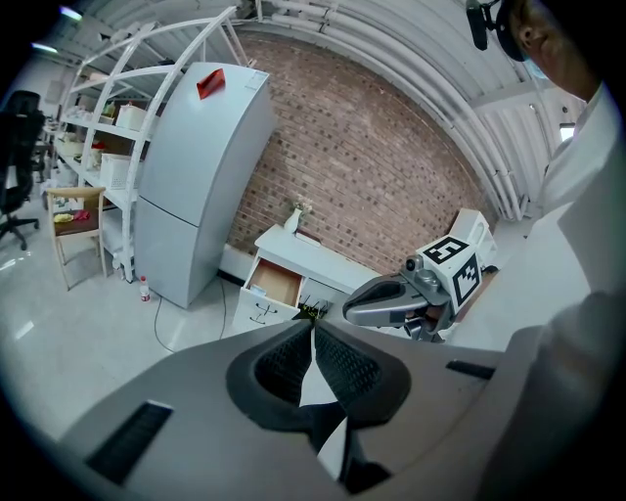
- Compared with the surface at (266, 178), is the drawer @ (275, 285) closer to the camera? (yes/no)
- yes
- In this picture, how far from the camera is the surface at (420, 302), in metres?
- Somewhere near 0.15 metres.
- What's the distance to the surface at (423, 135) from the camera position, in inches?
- Roughly 49 inches.
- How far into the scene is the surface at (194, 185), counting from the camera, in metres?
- 0.65 metres, roughly.
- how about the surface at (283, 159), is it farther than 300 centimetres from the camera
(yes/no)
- no
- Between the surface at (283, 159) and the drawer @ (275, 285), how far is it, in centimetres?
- I get 114 centimetres.
